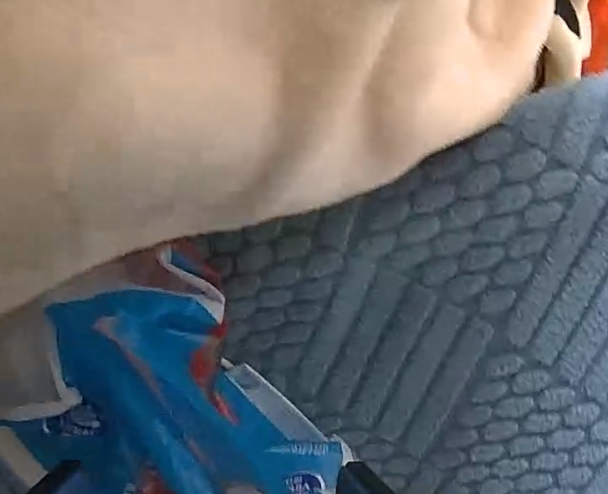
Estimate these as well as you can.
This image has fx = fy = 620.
camera to the point at (589, 428) distance pls
(Unit: cm) A rough figure will do. Answer in a sentence.
Answer: I'd say 20cm.
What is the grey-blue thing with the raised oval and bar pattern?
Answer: It is a soft, textured fabric surface.
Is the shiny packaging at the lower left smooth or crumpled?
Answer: It looks crumpled and creased.
Along the viewing direction, how far away is the point at (258, 50) in cm? A rough figure will do. Tell me briefly.
Answer: Estimated at 8cm.
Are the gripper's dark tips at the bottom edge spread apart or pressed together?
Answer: Spread apart, so open
From where this photo was taken, how far away is the spot near (206, 463) in cm? A rough figure will do. Tell me briefly.
Answer: 16cm from the camera.
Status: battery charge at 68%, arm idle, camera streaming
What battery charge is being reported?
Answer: 68%
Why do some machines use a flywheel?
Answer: A flywheel stores rotational energy and helps keep the machine's speed steady.
Depth reading at the point at (216, 149) in cm? A rough figure will do. Tell me briefly.
Answer: 9cm, roughly.
